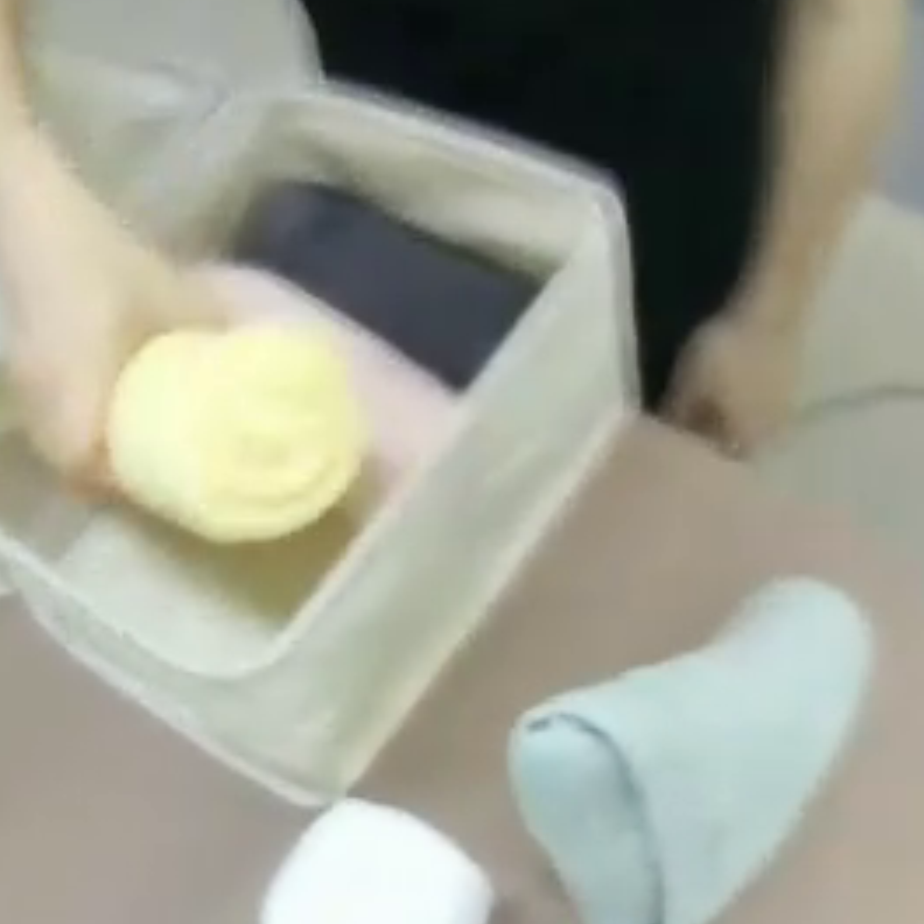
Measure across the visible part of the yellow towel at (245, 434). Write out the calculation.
Physical size ≈ 10.6 cm
Opposite edges: (110, 434), (365, 434)
Apparent size = 365 − 110 = 255 px
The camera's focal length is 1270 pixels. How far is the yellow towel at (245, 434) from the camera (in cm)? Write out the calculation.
Depth = focal length × physical size ÷ apparent size = 1270 × 10.6 ÷ 255 = 52.8 cm
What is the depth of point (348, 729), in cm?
55.4
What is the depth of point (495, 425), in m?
0.517
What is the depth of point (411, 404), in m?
0.579
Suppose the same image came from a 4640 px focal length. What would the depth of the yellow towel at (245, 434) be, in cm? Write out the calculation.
Depth = focal length × physical size ÷ apparent size = 4640 × 10.6 ÷ 255 = 192.9 cm
